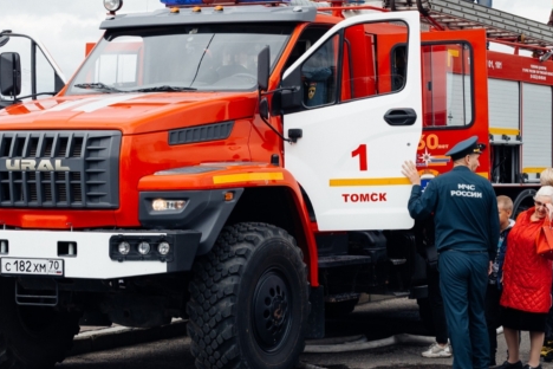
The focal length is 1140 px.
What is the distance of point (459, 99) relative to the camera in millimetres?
10868

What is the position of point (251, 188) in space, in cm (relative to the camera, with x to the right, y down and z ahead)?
(-20, 3, 888)

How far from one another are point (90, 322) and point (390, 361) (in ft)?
8.84

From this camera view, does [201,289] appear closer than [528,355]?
Yes

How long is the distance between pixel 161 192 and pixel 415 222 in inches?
104

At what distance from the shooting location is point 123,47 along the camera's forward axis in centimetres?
980

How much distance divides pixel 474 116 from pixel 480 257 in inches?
94.0

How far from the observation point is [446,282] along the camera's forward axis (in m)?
8.88

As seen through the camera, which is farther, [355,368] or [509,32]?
[509,32]

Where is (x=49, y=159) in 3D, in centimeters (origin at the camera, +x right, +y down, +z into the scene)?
(-165, -18, 832)

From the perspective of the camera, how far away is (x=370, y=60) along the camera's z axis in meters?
10.0

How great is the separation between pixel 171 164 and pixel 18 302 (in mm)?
1540

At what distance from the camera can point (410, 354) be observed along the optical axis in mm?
10423

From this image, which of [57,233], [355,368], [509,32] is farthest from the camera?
[509,32]

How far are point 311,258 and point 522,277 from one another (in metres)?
1.71

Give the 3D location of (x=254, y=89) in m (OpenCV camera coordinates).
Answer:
(-0.18, -0.76, 9.17)

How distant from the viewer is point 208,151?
8712 millimetres

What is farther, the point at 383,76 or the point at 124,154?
the point at 383,76

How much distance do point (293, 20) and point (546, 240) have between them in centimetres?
272

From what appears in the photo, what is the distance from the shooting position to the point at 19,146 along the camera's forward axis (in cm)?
854

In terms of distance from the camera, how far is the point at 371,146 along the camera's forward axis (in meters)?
9.52

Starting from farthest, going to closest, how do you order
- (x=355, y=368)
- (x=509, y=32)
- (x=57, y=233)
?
(x=509, y=32), (x=355, y=368), (x=57, y=233)

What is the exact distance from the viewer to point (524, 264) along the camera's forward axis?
30.1ft
